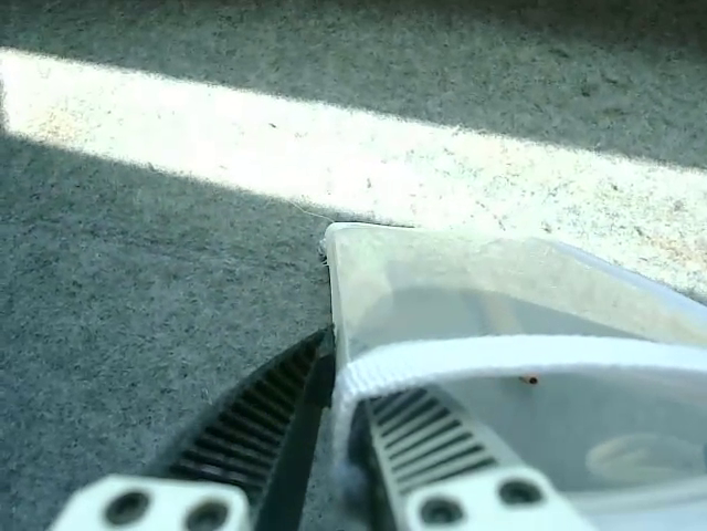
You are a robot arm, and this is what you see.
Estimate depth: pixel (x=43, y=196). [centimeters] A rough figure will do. Approximately 30 cm.
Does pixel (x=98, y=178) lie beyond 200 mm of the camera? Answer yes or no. Yes.
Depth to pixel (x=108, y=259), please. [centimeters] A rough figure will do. Approximately 29 cm.
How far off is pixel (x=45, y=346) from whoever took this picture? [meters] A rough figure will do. Approximately 0.27 m.
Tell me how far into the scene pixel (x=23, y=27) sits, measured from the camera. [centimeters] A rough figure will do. Approximately 34 cm.
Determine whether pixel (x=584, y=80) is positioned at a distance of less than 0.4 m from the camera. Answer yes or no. Yes.
